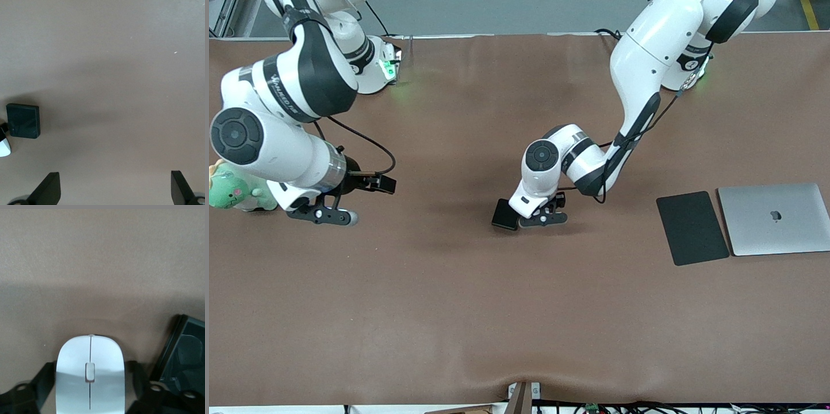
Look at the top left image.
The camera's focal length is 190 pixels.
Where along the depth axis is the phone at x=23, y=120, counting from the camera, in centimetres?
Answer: 45.2
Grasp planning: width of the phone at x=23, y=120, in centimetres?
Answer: 7.6
